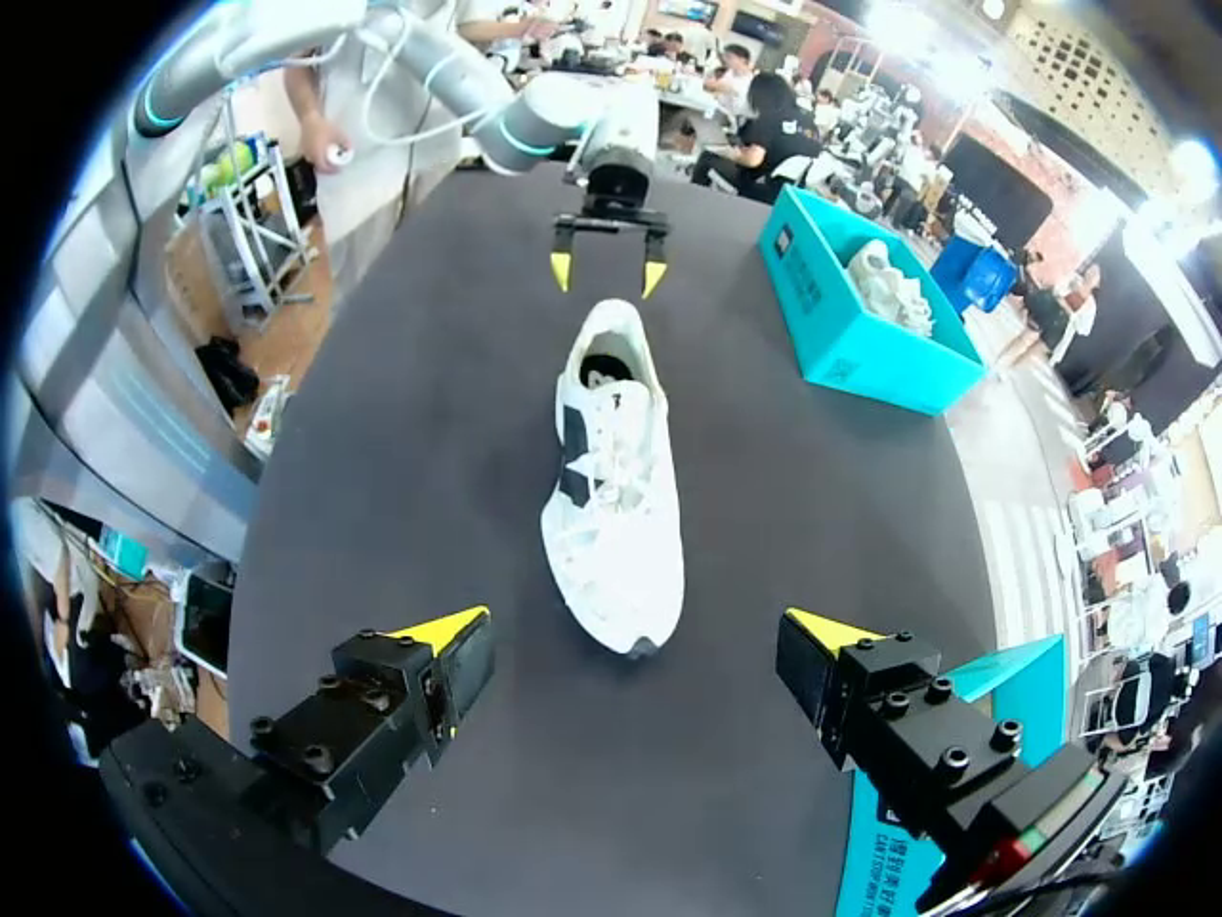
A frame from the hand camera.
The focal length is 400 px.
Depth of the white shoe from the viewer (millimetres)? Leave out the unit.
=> 290
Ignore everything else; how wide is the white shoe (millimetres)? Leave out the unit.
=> 92
